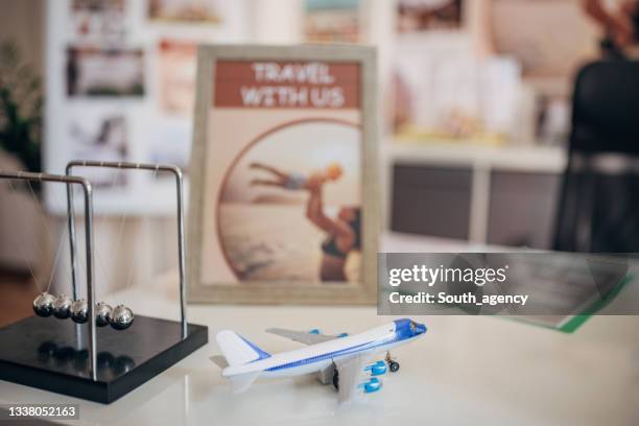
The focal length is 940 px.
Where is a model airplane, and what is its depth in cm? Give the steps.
Pixel: (317, 356)
Edges: (215, 362), (424, 331)
Apparent size = √((424 - 215)² + (362 - 331)²) = 211 px
Real size ≈ 16.5 cm
Depth = focal length × real size / apparent size = 940 × 16.5 / 211 = 73.5 cm
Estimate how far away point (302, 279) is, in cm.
93.1
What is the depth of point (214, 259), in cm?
92.9
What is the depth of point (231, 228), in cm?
93.6
